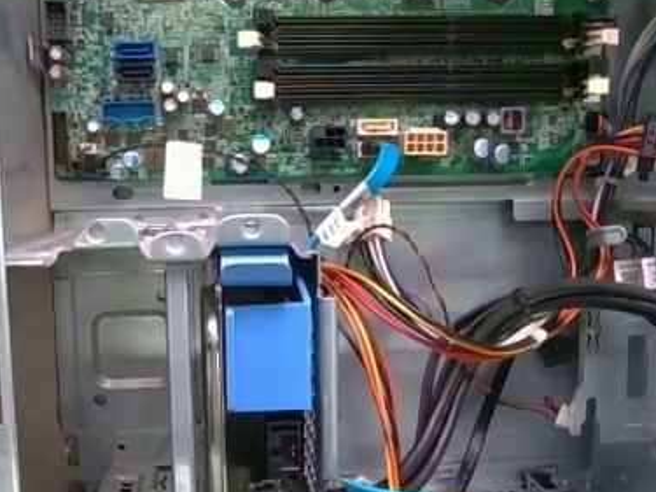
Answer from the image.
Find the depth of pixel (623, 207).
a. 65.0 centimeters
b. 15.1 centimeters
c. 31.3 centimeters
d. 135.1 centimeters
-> c. 31.3 centimeters
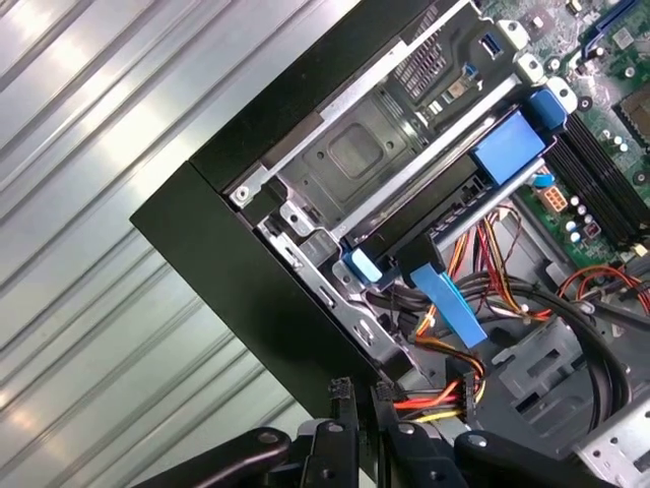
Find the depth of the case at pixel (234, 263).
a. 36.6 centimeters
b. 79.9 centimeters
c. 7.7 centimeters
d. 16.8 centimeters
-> d. 16.8 centimeters
